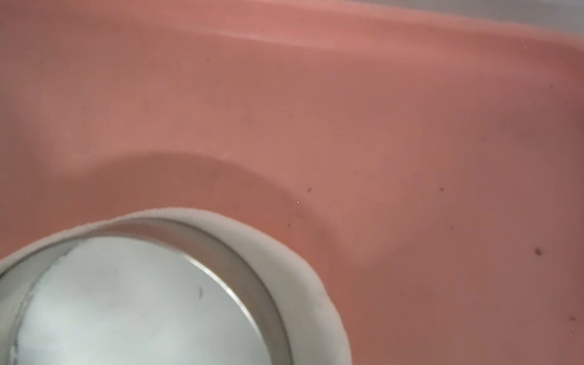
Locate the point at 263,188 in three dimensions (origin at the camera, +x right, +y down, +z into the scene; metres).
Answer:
(-0.008, 0.001, 0.114)

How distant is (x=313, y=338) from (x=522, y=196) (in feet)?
0.213

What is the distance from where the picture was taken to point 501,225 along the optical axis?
115 millimetres

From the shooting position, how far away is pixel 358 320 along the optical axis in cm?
11.7

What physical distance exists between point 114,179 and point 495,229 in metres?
0.103

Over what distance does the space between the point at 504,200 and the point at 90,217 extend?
4.36 inches

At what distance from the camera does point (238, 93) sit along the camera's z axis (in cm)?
11.4

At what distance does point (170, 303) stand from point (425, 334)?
6.8 centimetres

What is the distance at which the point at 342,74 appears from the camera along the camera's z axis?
0.113 meters

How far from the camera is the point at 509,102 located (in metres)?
0.112

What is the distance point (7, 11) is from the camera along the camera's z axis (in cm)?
11.4

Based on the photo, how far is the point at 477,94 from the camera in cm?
11.2

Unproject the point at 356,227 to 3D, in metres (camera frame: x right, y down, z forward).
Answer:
(0.017, 0.011, 0.115)

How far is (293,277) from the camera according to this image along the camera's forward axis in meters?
0.114

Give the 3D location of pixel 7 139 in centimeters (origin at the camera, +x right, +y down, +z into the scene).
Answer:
(-8.0, -1.1, 11.8)

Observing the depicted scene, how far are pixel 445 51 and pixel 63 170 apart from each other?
0.108 m

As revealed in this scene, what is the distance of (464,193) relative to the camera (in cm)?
11.5

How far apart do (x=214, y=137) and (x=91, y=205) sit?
0.038 meters
